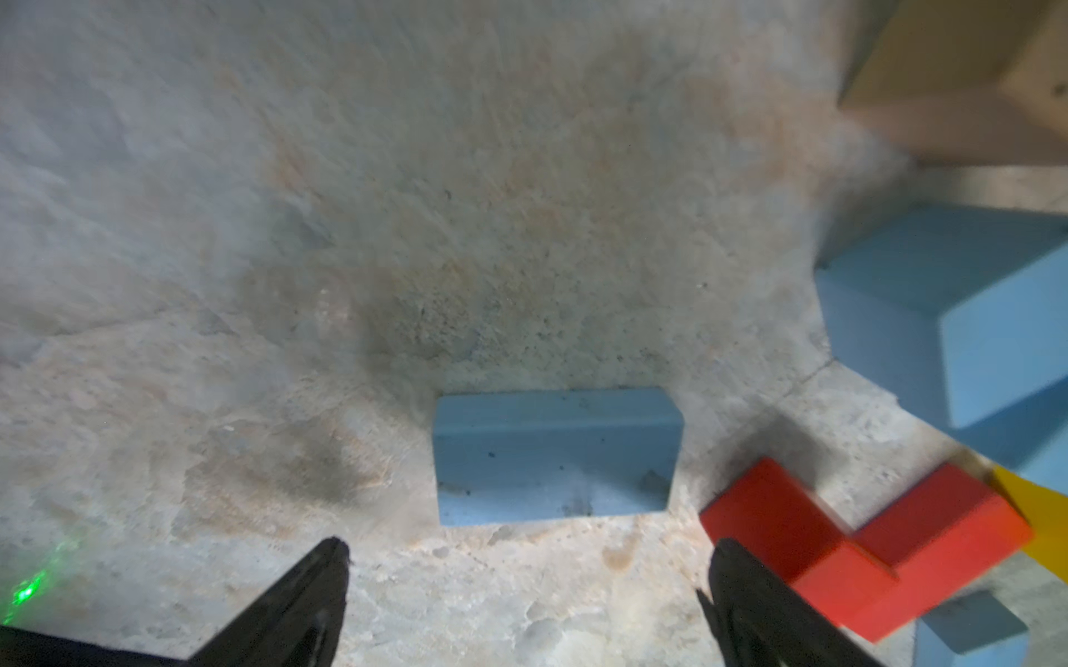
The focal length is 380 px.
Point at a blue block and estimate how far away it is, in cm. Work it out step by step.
Pixel: (535, 454)
Edge pixels: (434, 461), (678, 450)
Apparent size = √((678 − 434)² + (461 − 450)²) = 244 px
Actual size ≈ 5.9 cm
Distance from the camera = focal length × actual size / apparent size = 380 × 5.9 / 244 = 9.2 cm
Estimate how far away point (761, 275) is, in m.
0.09
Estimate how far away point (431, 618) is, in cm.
13.2
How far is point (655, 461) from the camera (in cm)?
9.4
